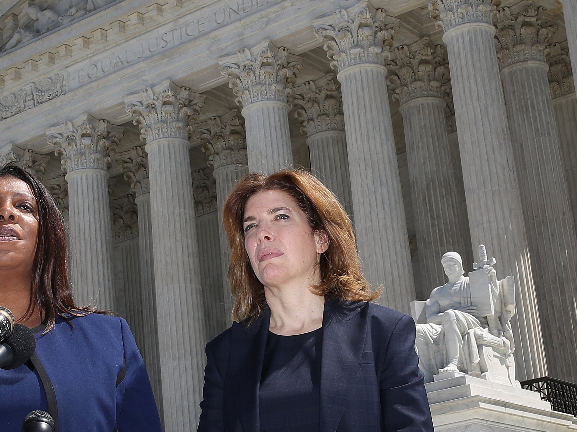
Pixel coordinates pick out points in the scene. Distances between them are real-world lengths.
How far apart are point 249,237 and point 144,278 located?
29.0m

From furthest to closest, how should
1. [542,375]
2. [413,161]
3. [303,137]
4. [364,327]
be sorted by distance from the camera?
[303,137] > [413,161] > [542,375] > [364,327]

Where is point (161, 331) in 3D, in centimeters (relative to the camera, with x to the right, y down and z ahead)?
(-306, 279, 2624)

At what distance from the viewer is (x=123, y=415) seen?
4.66 metres

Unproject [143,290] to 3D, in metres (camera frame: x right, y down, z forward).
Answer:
(-4.53, 2.33, 33.94)

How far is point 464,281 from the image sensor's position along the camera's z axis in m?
17.2

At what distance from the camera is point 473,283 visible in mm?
17024

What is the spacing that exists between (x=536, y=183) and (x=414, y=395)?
21.4 meters

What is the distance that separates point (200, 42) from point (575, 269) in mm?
10442

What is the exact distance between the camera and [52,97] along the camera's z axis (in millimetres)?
29836

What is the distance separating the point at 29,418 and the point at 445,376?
12.3 metres

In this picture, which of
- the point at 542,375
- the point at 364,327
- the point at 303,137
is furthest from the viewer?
the point at 303,137

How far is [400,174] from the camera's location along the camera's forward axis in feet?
105

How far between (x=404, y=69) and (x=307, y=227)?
23.4 meters

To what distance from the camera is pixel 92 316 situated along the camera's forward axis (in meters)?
4.80

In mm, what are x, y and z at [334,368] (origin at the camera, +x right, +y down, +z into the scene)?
(188, 629, 4541)

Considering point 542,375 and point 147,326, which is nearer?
point 542,375

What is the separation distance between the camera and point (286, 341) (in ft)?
15.9

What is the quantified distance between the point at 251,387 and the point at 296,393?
0.21 meters

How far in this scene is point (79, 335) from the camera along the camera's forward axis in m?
4.66

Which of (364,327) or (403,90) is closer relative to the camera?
(364,327)

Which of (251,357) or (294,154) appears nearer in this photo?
(251,357)

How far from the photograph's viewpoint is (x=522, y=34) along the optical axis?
2601cm
